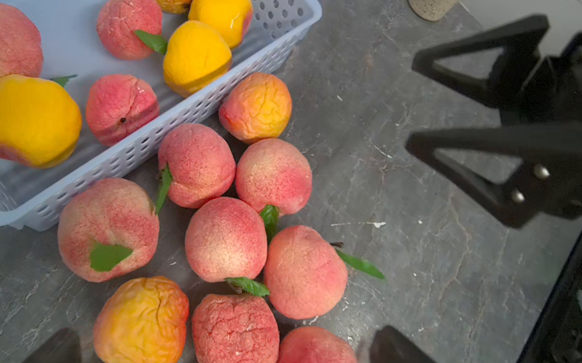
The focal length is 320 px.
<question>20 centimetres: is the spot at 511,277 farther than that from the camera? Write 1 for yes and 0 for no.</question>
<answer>1</answer>
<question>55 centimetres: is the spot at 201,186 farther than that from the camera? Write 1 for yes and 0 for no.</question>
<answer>0</answer>
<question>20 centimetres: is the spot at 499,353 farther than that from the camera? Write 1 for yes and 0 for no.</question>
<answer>1</answer>
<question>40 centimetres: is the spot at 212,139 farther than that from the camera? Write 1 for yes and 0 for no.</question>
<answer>0</answer>
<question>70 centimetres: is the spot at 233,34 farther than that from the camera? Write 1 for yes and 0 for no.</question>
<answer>0</answer>
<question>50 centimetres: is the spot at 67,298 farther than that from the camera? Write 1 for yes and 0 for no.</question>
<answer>0</answer>
